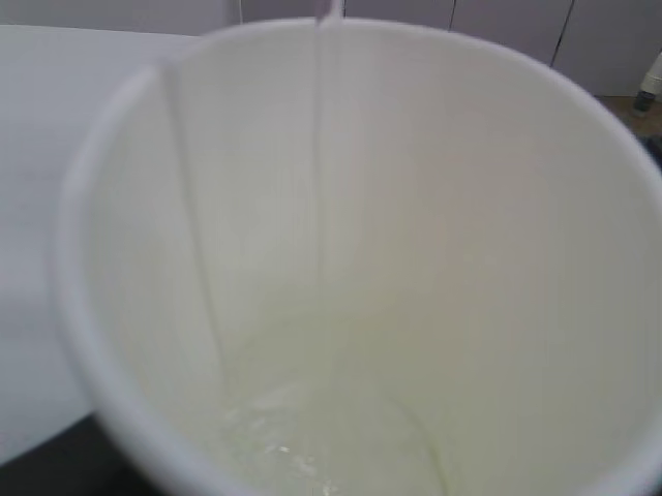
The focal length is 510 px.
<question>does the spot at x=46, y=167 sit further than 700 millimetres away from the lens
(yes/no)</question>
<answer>No</answer>
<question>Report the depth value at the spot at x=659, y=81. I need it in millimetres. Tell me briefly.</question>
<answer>1722 millimetres from the camera.</answer>
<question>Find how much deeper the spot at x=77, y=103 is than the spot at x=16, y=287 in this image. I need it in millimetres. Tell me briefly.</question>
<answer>About 136 millimetres.</answer>
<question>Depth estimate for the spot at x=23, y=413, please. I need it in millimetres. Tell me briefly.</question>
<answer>200 millimetres or so.</answer>
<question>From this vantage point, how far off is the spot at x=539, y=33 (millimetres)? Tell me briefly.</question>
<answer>It's roughly 1616 millimetres from the lens.</answer>
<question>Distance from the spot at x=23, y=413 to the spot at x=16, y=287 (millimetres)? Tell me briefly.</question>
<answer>Best guess: 73 millimetres.</answer>
